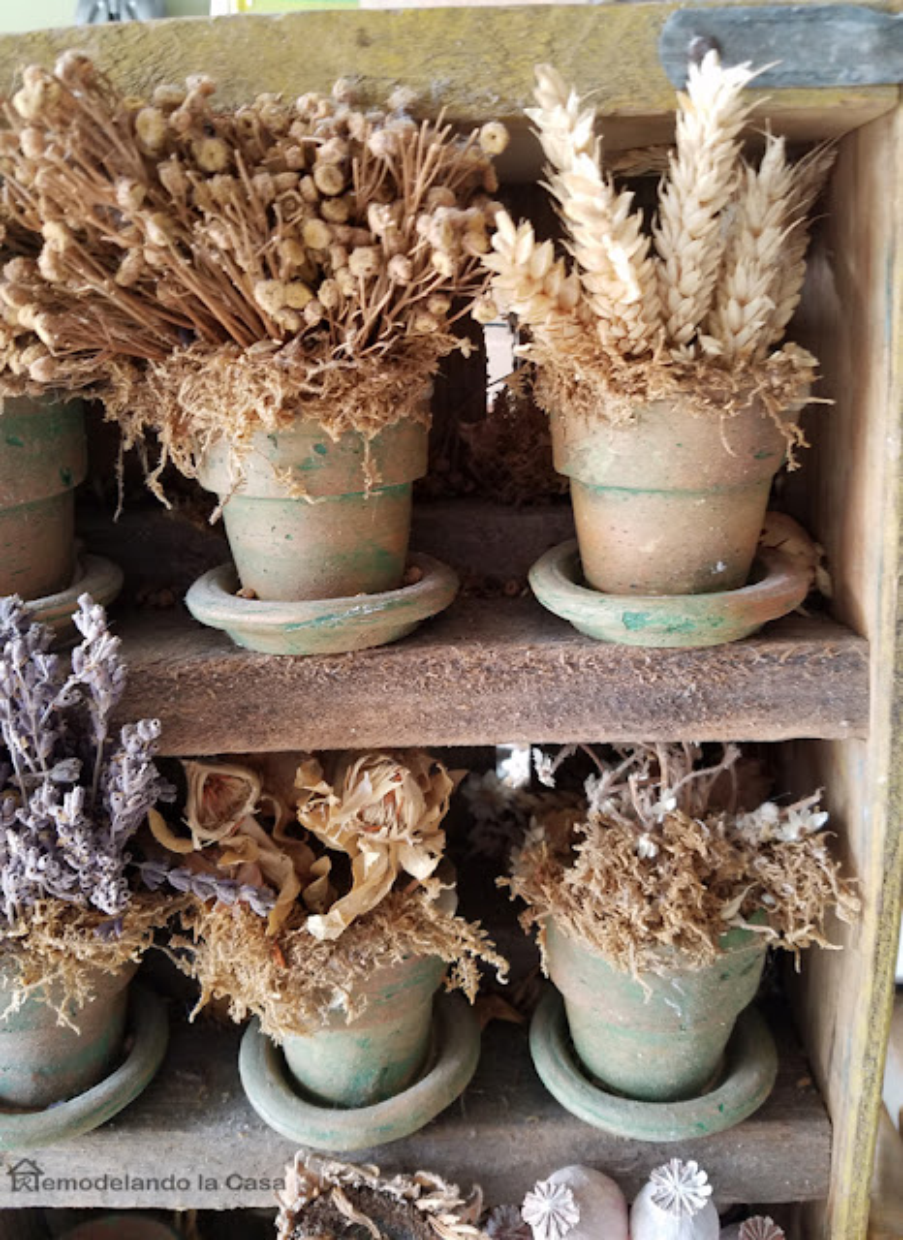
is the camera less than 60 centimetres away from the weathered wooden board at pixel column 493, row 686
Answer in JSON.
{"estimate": true}

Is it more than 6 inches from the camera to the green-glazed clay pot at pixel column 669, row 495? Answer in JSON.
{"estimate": true}

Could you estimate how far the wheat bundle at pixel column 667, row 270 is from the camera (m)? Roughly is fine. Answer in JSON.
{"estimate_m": 0.36}

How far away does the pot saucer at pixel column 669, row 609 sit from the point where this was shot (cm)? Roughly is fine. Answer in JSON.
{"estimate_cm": 40}

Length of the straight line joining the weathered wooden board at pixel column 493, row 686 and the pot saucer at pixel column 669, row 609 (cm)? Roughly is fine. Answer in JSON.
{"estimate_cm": 6}

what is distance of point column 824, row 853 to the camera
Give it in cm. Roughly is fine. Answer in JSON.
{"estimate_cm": 43}

